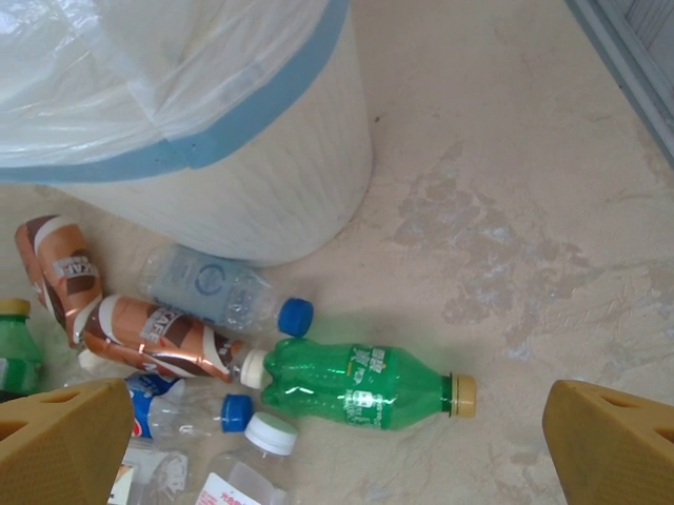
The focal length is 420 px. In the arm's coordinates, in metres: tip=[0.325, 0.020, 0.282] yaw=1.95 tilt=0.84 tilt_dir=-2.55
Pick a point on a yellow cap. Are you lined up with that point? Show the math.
Yellow cap: at (464, 396)
Going straight down, the gripper lands at: (407, 400)
Error right in the picture ~ 0.040 m
Error up in the picture ~ 0.003 m
Picture right, in the arm's axes = (cos(yaw), sin(yaw)) = (cos(1.95), sin(1.95)) = (-0.370, 0.929)
Picture up, in the arm's axes = (-sin(yaw), cos(yaw)) = (-0.929, -0.370)
Move = error right * picture right + error up * picture up = 0.040 * (-0.370, 0.929) + 0.003 * (-0.929, -0.370) = (-0.018, 0.036) m
New position = tip + move = (0.325, 0.020) + (-0.018, 0.036) = (0.307, 0.056) m
Distance to move = sqrt((-0.018)**2 + 0.036**2) = 0.040 m
Lined up (within 0.02 m)? 0.040 >= 0.02, so no
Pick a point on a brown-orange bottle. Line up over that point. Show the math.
Brown-orange bottle: at (158, 337)
Going straight down, the gripper lands at: (407, 400)
Error right in the picture ~ -0.206 m
Error up in the picture ~ 0.049 m
Picture right, in the arm's axes = (cos(yaw), sin(yaw)) = (cos(1.95), sin(1.95)) = (-0.370, 0.929)
Picture up, in the arm's axes = (-sin(yaw), cos(yaw)) = (-0.929, -0.370)
Move = error right * picture right + error up * picture up = -0.206 * (-0.370, 0.929) + 0.049 * (-0.929, -0.370) = (0.031, -0.210) m
New position = tip + move = (0.325, 0.020) + (0.031, -0.210) = (0.356, -0.190) m
Distance to move = sqrt(0.031**2 + (-0.210)**2) = 0.212 m
Lined up already (within 0.02 m)? 0.212 >= 0.02, so no
